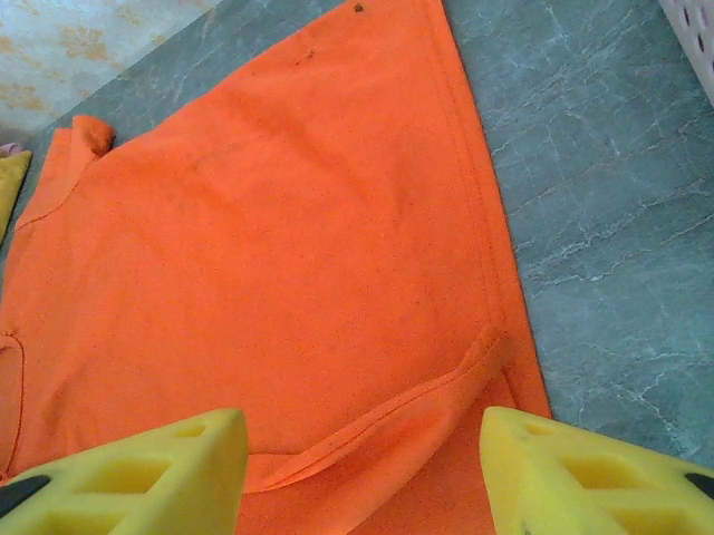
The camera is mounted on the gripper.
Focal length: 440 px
Q1. So how far away from us is the point at (x=447, y=383) in this picture? Answer in m. Digits only.
A1. 0.181

Q2. Where in the image can you see any hem?
A2. (x=491, y=223)

Q3. In this picture, how far from the camera is the point at (x=607, y=145)? Answer in m. Digits only.
A3. 0.205

